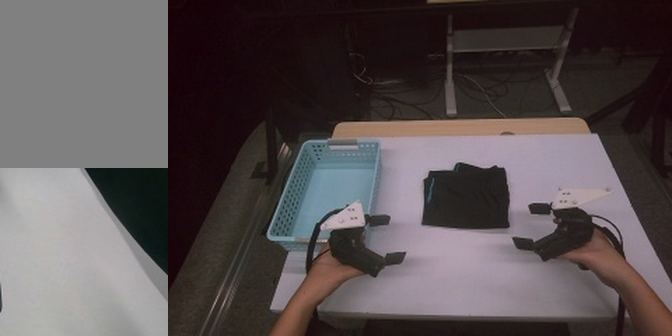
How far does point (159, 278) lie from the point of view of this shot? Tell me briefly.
Roughly 0.199 metres from the viewpoint.
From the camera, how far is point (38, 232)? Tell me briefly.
About 0.252 metres.
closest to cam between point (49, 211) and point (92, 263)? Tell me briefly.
Point (92, 263).
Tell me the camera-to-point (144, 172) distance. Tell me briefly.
Looks like 0.250 metres.
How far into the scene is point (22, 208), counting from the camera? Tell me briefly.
Its depth is about 0.276 metres.
